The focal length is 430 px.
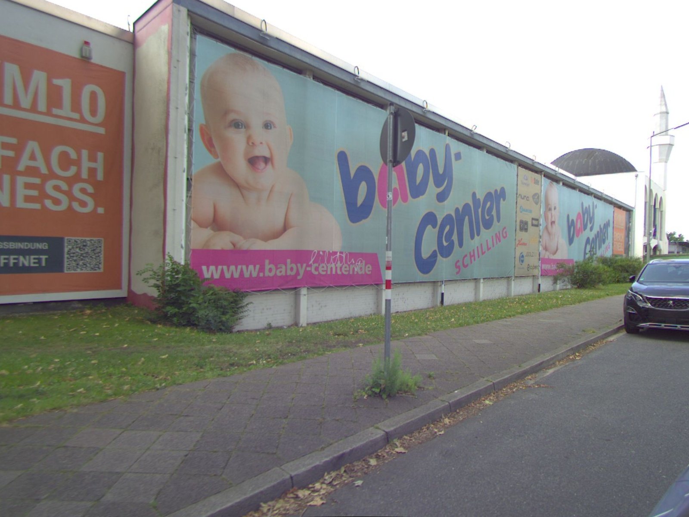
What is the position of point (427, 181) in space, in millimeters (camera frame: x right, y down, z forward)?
(3320, -2961, 16823)

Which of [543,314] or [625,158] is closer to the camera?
[543,314]

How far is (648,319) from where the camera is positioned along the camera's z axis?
8.54 m

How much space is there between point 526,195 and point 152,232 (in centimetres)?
2047

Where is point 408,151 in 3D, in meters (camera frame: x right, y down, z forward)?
(0.65, -1.05, 4.32)

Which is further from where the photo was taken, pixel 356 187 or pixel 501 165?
pixel 501 165

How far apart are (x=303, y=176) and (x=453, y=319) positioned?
19.2 feet

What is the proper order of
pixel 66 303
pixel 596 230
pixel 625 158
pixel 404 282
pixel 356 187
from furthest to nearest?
pixel 625 158, pixel 596 230, pixel 404 282, pixel 356 187, pixel 66 303

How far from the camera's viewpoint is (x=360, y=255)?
1425 cm

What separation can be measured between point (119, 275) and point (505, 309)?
1027 cm

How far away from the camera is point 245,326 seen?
11571mm

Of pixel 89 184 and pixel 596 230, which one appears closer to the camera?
pixel 89 184

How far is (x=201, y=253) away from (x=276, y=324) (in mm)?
3116

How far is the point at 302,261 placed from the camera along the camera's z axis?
1250 centimetres

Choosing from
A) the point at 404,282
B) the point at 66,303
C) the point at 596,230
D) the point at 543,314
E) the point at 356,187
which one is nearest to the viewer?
the point at 66,303

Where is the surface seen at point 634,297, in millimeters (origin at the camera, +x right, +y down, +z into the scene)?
(6193, 807, 8910)

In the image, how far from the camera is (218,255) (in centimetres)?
1063

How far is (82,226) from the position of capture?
406 inches

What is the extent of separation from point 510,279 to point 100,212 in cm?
1990

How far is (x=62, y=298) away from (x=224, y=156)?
488 cm

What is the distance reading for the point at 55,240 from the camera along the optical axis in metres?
9.92

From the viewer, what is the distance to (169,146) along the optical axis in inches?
372

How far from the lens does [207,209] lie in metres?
10.4
